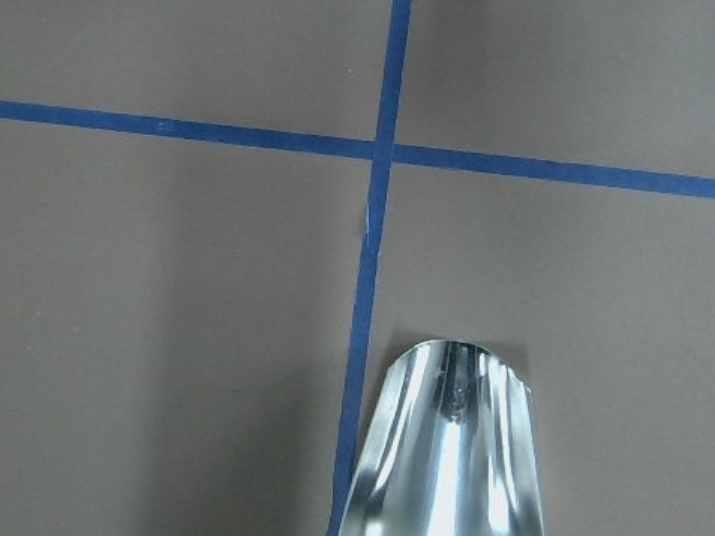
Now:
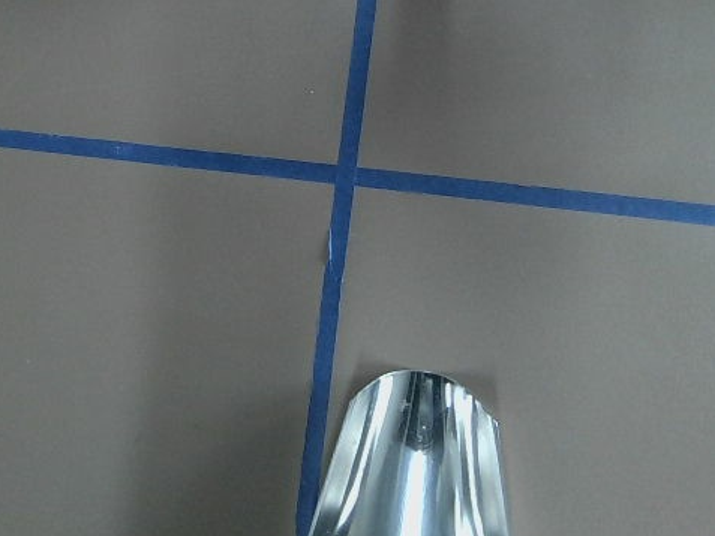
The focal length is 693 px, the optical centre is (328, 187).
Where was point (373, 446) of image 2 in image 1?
[410, 412]
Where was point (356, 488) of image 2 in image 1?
[393, 452]
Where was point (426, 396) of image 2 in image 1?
[461, 363]
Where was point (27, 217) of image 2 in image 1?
[72, 191]
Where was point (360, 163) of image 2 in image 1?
[397, 140]
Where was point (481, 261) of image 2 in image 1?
[515, 235]
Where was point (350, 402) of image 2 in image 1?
[386, 369]
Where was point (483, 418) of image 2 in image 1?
[516, 385]
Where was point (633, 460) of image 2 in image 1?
[659, 426]
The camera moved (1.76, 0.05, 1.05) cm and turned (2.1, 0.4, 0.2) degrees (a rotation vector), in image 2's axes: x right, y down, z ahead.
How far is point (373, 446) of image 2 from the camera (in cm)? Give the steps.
Same point in image 1: (410, 412)
Lens distortion: small
Corrected for the turn = (410, 412) rotated by (-2.1, -0.4, -0.2) degrees = (407, 440)
Disparity in x = 407 - 373 = 34 px
Pixels from centre = 407 - 328 = 79 px
Depth = (focal length · move right - pixels from centre · move ahead) / disparity = (693 · 1.76 - 79 · 1.05) / 34 = (1219.68 - 82.95) / 34 = 1136.73 / 34 = 33.4 cm
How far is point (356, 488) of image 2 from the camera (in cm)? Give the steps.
Same point in image 1: (393, 452)
Lens distortion: small
Corrected for the turn = (393, 452) rotated by (-2.1, -0.4, -0.2) degrees = (390, 481)
Disparity in x = 390 - 356 = 34 px
Pixels from centre = 390 - 328 = 62 px
Depth = (focal length · move right - pixels from centre · move ahead) / disparity = (693 · 1.76 - 62 · 1.05) / 34 = (1219.68 - 65.1) / 34 = 1154.58 / 34 = 34.0 cm
